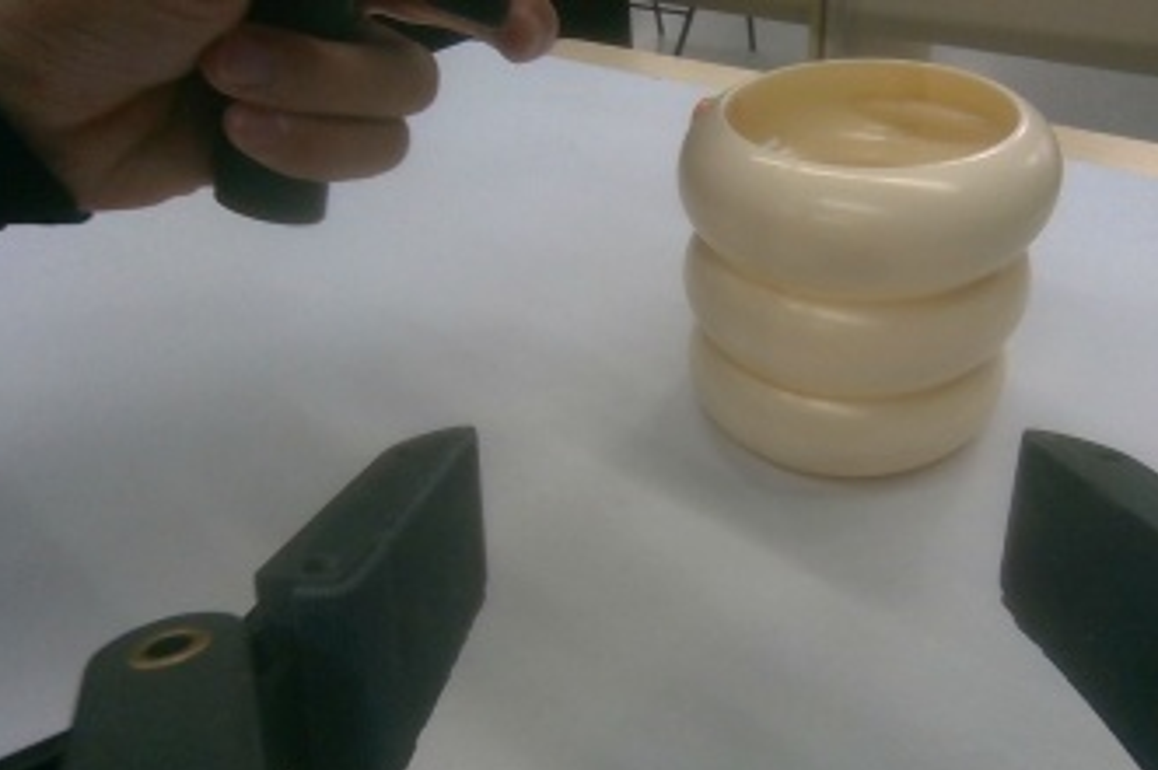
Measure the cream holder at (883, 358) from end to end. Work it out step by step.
Actual span ≈ 12.8 cm
Opposite edges: (869, 61), (869, 474)
Span in pixels = 474 - 61 = 413 px
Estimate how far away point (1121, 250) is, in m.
0.329
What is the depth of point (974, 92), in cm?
22.3
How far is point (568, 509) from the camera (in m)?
0.238
